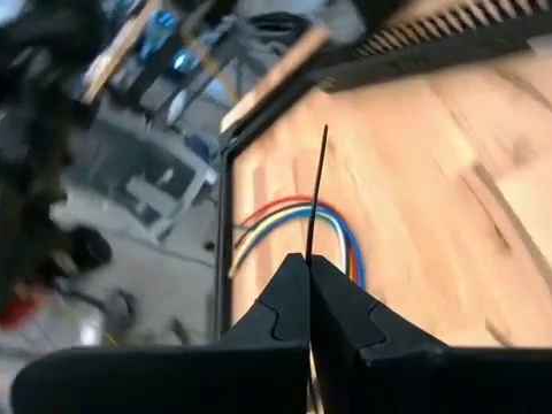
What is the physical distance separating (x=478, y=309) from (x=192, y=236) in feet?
8.120

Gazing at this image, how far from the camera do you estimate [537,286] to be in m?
0.274

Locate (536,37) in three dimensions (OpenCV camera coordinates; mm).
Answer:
(245, -159, 348)

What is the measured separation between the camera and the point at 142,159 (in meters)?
1.715

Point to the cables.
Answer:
(290, 211)

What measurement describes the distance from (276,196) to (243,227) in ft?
0.257

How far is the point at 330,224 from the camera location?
1.521ft

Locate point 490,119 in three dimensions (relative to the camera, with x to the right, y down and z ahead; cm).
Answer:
(21.3, -8.7, 36.9)

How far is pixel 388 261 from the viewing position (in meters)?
0.380

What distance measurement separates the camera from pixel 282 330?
0.208 ft

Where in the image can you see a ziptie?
[316, 190]

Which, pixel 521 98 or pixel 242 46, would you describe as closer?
pixel 521 98

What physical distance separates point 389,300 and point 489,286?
3.57 inches

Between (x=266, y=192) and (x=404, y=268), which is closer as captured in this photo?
(x=404, y=268)

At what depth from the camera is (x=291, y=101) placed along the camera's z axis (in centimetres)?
67.9

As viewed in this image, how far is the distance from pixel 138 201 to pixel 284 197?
1.418 metres

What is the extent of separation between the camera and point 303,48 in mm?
743

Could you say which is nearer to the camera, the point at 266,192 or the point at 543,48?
the point at 543,48

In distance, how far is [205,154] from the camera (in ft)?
6.138
